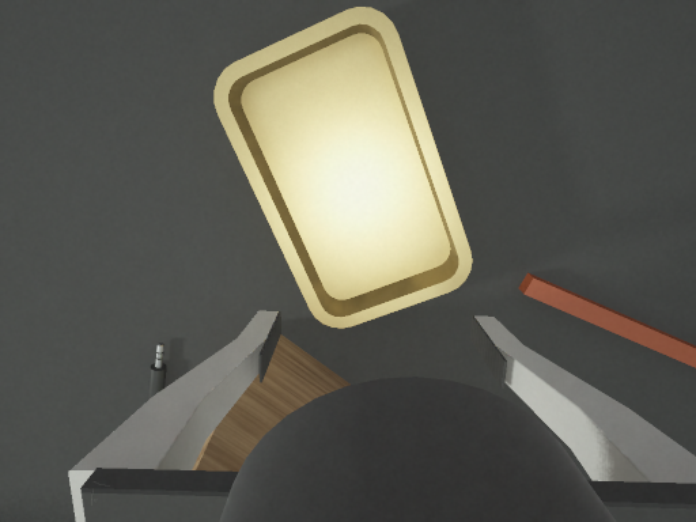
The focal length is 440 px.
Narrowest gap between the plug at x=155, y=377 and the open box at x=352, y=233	3.3 inches
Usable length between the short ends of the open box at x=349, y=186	4.2 inches
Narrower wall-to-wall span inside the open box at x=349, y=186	2.5 inches
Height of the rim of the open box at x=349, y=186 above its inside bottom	0.7 inches
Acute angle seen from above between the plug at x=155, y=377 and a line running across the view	77 deg
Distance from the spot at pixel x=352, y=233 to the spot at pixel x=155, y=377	5.0 inches
